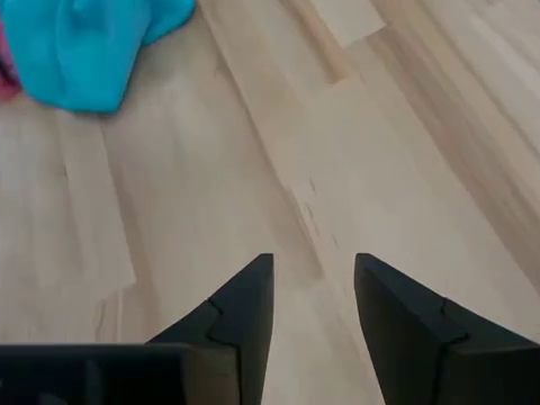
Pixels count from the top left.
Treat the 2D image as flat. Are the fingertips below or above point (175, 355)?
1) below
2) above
2
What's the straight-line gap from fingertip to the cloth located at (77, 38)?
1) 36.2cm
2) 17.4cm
1
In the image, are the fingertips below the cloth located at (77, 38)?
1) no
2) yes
2
